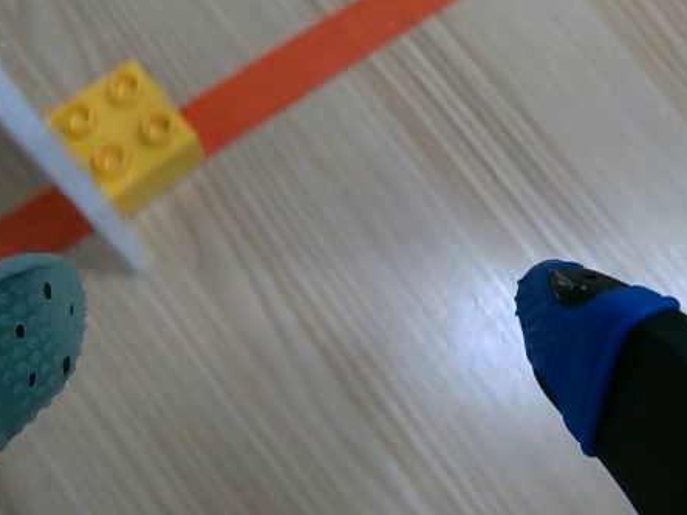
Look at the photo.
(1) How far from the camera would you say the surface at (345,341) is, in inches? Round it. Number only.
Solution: 7
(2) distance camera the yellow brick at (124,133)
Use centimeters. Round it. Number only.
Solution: 18
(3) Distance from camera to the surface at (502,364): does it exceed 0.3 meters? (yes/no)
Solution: no
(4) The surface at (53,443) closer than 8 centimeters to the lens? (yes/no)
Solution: no
